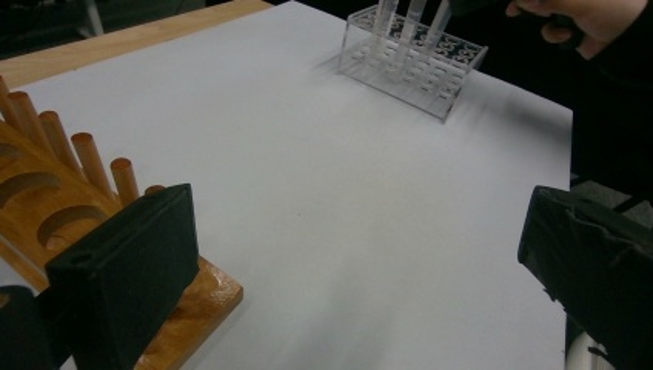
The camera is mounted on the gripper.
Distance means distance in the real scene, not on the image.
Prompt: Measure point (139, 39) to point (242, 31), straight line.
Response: About 141 mm.

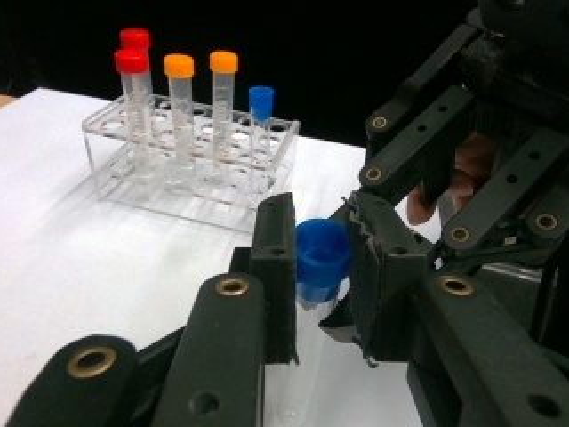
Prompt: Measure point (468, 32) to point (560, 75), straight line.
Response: About 38 mm.

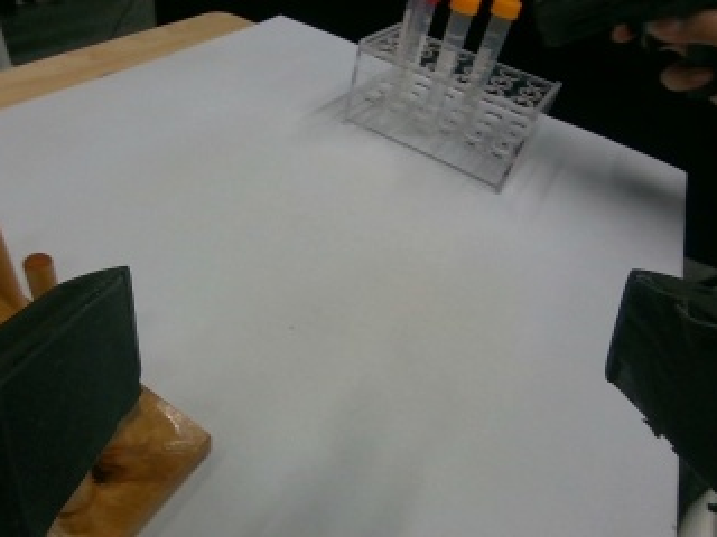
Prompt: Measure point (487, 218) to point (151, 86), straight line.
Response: About 317 mm.

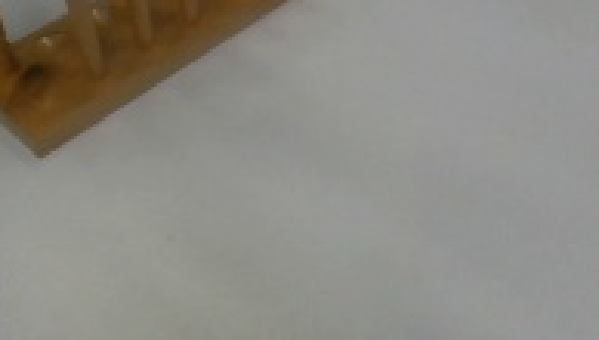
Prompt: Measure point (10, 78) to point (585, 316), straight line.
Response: About 270 mm.

